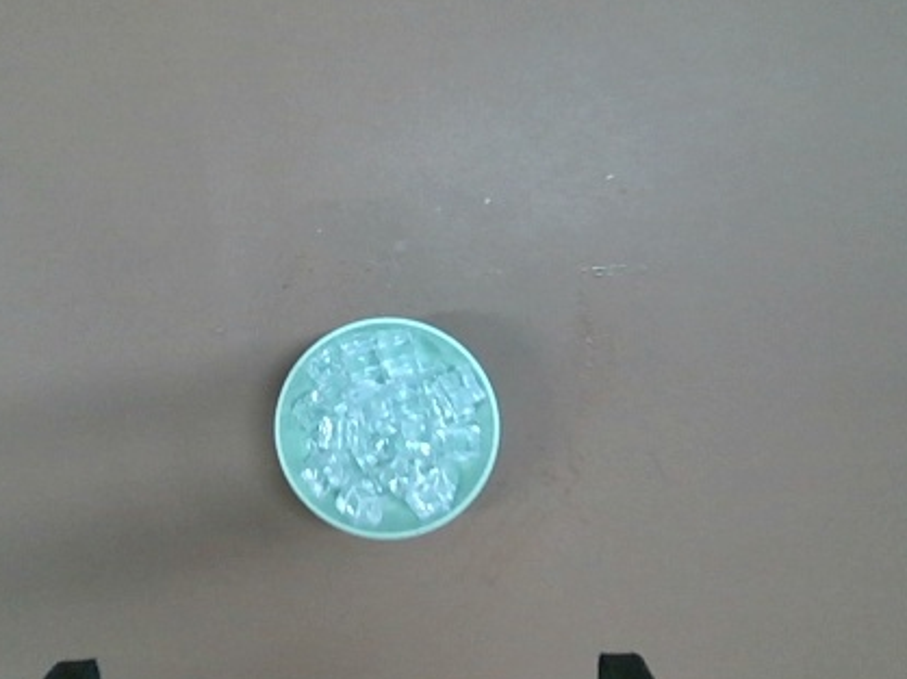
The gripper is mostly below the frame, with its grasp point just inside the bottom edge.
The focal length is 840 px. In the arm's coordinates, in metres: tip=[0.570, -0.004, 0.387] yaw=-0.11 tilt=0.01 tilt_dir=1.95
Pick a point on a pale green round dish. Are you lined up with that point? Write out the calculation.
Pale green round dish: pixel (398, 523)
Going straight down, the gripper lands at: (385, 399)
Gap right in the picture ≈ 0.007 m
Gap up in the picture ≈ -0.078 m
Picture right, in the arm's axes = (cos(yaw), sin(yaw)) = (cos(-0.11), sin(-0.11)) = (0.994, -0.110)
Picture up, in the arm's axes = (-sin(yaw), cos(yaw)) = (0.110, 0.994)
Move = gap right × picture right + gap up × picture up = 0.007 × (0.994, -0.110) + (-0.078) × (0.110, 0.994) = (-0.002, -0.078) m
Target = tip + move = (0.570, -0.004) + (-0.002, -0.078) = (0.568, -0.082) m
Length of the move = √((-0.002)² + (-0.078)²) = 0.078 m
Lined up (within 0.02 m)? 0.078 ≥ 0.02, so no
